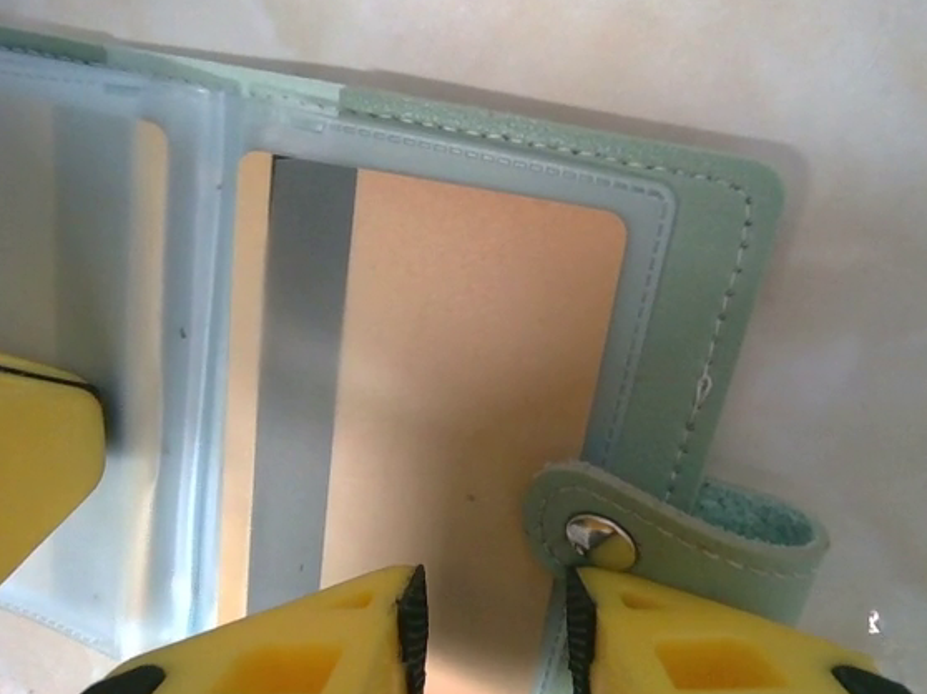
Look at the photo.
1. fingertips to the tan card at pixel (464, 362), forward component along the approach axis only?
0.5 inches.
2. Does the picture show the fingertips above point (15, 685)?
Yes.
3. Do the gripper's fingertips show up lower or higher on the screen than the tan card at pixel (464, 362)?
Lower.
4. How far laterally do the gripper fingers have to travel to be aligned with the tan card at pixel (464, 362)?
0.2 inches to the left.
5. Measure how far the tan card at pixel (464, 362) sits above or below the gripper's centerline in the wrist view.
1.2 inches up.
